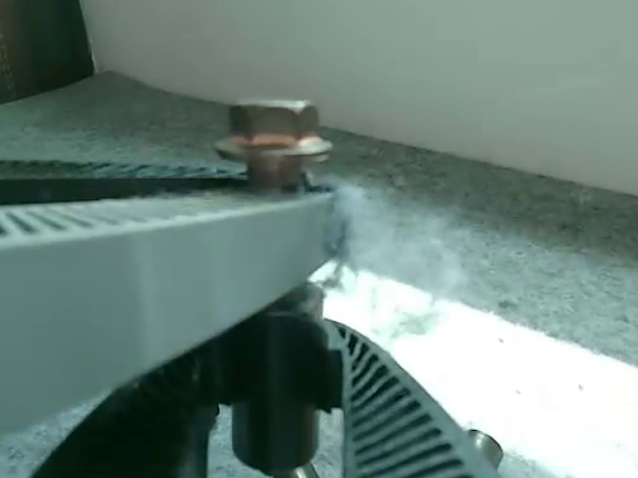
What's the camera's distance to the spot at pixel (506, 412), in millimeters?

269 mm.

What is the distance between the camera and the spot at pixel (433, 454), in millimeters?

83 mm.

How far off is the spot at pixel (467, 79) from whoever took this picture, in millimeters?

467 mm.

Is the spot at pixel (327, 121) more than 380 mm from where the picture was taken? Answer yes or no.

Yes.

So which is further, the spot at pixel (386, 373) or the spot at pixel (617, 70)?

The spot at pixel (617, 70).

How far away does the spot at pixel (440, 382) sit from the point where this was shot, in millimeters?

286 mm.

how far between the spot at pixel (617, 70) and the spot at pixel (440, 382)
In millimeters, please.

268 mm.

